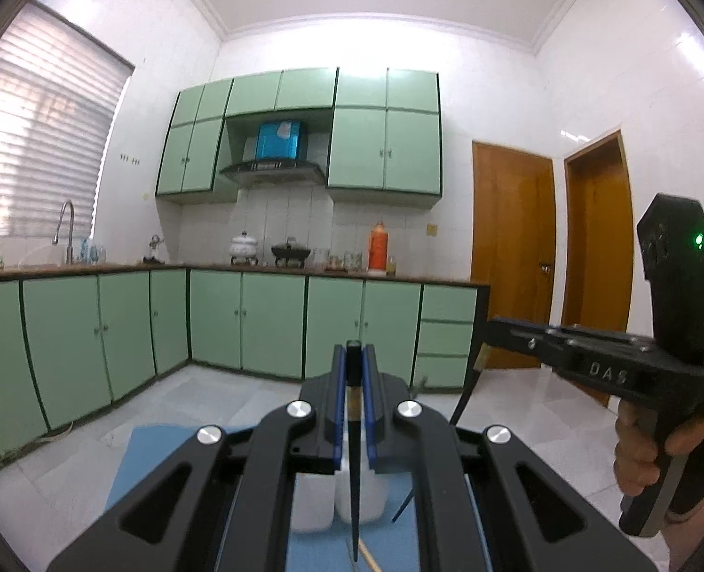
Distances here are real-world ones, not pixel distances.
how far away is the spot at [487, 187] from the spot at [374, 42]
Answer:
I'd say 1.92 m.
Calculate the distance from the spot at [461, 330] to the spot at [136, 106].
Answer:
Approximately 3.03 m.
What's the spatial distance between the spot at [507, 298] and the spot at [462, 254]?
Answer:
They're about 0.59 m apart.
Less than 5 m from the camera: is that where the spot at [374, 42] is?
Answer:
yes
Check which of the spot at [461, 330] and the spot at [487, 187] is farther from the camera.
Answer:
The spot at [487, 187] is further away.
